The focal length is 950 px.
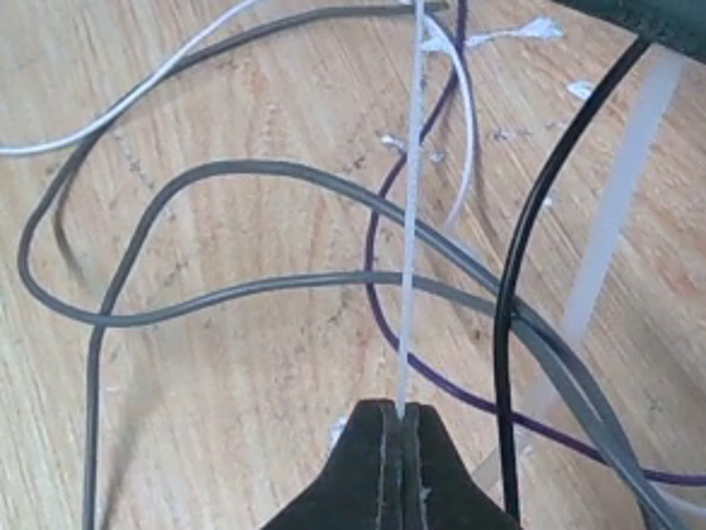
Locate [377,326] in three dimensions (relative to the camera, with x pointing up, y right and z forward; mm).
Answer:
(-15, 6, 232)

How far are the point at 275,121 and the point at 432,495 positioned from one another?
185 mm

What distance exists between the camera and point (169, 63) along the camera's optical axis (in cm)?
29.3

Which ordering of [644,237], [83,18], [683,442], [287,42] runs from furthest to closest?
[83,18], [287,42], [644,237], [683,442]

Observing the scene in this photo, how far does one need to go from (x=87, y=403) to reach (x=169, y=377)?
0.02m

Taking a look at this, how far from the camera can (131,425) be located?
24.1 centimetres

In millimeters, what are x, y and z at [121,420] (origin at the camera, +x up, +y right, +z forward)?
(-39, -58, 243)

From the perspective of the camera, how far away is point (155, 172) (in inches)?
10.88

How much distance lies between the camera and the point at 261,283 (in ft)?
0.81

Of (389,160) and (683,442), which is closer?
(683,442)

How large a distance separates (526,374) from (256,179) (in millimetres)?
96

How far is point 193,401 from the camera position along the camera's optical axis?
0.783ft

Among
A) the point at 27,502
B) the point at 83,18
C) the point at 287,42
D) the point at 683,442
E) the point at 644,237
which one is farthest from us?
the point at 83,18

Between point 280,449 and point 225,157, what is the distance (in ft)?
0.29

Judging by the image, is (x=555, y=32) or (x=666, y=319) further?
(x=555, y=32)

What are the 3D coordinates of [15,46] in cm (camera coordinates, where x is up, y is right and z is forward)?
(7.1, -10.9, 32.0)

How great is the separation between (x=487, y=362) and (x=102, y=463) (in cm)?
9.9

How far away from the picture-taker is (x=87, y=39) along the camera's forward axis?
0.31 meters

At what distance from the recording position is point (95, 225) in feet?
0.90

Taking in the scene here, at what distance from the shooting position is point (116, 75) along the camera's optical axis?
0.30 metres

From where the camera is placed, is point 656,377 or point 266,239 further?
point 266,239

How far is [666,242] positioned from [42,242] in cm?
17.3

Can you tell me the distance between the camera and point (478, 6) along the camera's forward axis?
0.876 feet
